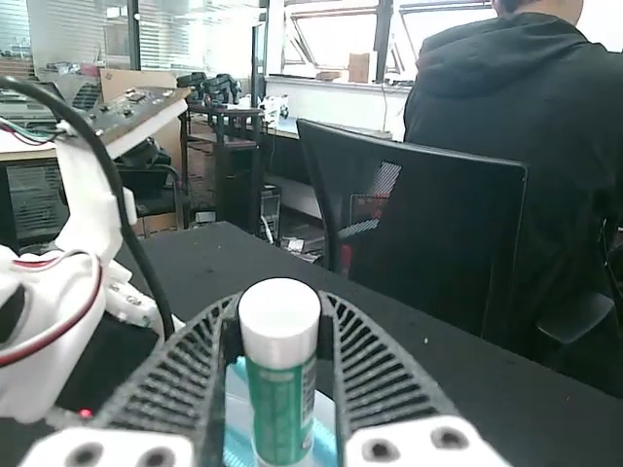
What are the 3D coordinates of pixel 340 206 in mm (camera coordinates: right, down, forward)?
(65, -43, 839)

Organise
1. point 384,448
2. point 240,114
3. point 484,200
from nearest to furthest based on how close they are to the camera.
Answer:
point 384,448 → point 484,200 → point 240,114

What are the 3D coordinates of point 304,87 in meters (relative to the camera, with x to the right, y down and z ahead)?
(-0.012, -0.949, 2.941)

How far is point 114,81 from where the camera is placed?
2.17 meters

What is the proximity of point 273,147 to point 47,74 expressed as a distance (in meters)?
1.50

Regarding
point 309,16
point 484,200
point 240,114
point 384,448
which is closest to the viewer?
point 384,448

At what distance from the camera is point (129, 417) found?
8.2cm

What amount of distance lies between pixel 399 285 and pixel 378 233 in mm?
102

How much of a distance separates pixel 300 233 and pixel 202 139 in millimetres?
722

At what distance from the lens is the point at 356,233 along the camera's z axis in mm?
813

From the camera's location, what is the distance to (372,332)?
0.11m

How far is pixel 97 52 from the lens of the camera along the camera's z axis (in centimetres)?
280.7

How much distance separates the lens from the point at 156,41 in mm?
2934

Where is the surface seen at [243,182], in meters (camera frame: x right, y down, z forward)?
(-0.316, -0.239, 2.243)

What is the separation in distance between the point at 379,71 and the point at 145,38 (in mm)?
1540

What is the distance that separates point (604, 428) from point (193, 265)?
0.47m

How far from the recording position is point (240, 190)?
2.25 metres

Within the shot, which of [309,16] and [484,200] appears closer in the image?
[484,200]

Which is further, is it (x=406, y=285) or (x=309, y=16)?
(x=309, y=16)

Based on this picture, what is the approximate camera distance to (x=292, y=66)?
10.266ft

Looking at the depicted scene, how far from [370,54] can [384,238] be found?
220.9 cm

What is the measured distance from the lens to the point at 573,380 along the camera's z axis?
41.8cm
